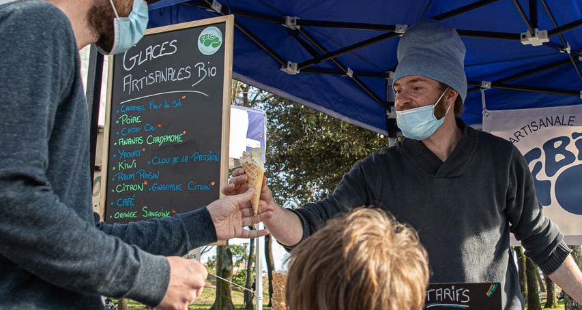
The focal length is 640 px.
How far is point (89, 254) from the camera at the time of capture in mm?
1287

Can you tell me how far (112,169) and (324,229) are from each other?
2.78 meters

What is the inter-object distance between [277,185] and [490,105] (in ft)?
36.7

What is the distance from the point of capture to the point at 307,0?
3775 mm

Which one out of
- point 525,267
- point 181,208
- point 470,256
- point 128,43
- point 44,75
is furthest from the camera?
point 525,267

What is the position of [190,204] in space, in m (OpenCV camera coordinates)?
(-0.55, 0.27, 3.54)

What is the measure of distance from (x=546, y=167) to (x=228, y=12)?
9.60ft

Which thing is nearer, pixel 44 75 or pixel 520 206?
pixel 44 75

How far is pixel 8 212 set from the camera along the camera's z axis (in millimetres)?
1226

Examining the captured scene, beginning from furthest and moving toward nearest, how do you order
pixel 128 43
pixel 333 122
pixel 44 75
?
pixel 333 122
pixel 128 43
pixel 44 75

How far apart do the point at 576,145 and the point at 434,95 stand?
8.53 ft

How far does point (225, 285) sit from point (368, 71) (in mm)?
21203

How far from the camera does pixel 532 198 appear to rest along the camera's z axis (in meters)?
2.80

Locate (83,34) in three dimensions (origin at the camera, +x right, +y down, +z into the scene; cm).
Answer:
(-51, -30, 164)

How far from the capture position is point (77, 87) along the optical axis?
1449mm

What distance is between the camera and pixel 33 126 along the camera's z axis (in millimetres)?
1269

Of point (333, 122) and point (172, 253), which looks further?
point (333, 122)

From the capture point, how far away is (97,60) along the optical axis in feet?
10.8

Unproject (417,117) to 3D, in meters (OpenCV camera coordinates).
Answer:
(0.56, -0.17, 2.79)

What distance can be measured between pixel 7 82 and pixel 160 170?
243 cm

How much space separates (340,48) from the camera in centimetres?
425

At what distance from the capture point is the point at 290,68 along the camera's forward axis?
13.8 feet

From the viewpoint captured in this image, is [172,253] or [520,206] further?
[520,206]
